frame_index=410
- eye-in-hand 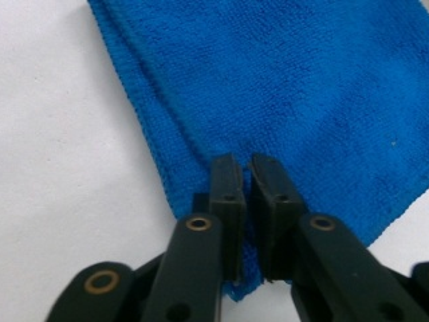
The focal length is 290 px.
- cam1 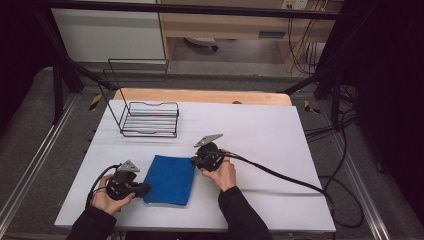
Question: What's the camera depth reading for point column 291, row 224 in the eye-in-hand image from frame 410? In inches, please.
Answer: 2.9 inches

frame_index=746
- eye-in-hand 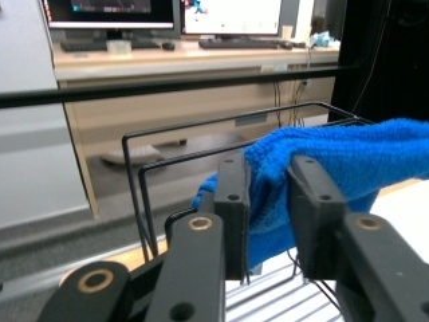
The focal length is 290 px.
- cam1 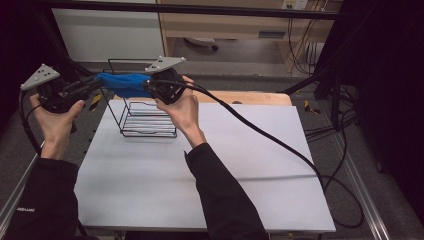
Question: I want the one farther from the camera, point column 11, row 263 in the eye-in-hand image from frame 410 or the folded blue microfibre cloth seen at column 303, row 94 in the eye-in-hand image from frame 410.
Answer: the folded blue microfibre cloth seen at column 303, row 94 in the eye-in-hand image from frame 410

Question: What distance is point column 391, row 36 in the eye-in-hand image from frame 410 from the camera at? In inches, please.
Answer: 5.5 inches

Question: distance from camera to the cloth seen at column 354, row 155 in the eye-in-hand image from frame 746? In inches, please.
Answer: 4.8 inches

